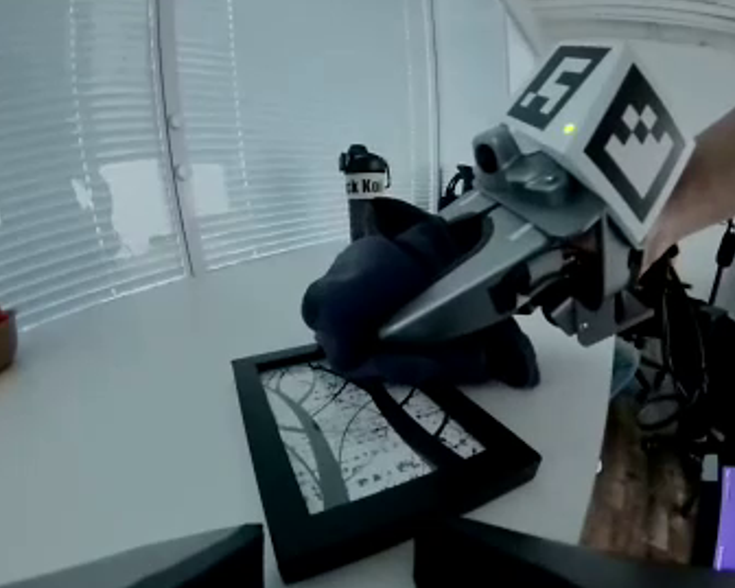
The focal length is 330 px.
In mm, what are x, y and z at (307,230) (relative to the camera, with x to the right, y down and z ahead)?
(-151, -165, 845)

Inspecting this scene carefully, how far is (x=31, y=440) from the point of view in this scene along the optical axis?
136 millimetres

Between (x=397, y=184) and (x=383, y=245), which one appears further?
(x=397, y=184)

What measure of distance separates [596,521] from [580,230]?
1457 millimetres

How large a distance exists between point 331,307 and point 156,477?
12.8cm

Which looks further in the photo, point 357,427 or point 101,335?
point 101,335

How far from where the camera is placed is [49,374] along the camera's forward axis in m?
0.220

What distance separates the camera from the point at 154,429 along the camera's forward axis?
0.159 meters

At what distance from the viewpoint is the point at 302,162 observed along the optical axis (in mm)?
811

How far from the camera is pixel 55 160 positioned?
0.402m

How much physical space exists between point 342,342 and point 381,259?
0.168 feet

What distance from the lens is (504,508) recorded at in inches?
4.43

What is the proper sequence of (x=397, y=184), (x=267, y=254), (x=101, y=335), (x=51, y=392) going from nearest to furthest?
(x=51, y=392), (x=101, y=335), (x=267, y=254), (x=397, y=184)

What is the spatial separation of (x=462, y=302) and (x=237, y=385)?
13.5 centimetres

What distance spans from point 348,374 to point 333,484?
0.082 m

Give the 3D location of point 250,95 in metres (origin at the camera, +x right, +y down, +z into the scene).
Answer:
(-0.241, -0.446, 0.672)

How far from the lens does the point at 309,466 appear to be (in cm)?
12.6

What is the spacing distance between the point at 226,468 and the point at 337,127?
932 mm

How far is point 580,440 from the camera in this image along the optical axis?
151 mm

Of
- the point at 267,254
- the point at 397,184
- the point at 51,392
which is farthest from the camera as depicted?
the point at 397,184

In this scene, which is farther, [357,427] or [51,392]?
[51,392]

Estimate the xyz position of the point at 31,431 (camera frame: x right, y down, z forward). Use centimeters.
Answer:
(-22.8, 8.2, 14.4)

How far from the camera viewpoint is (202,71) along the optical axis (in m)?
0.578
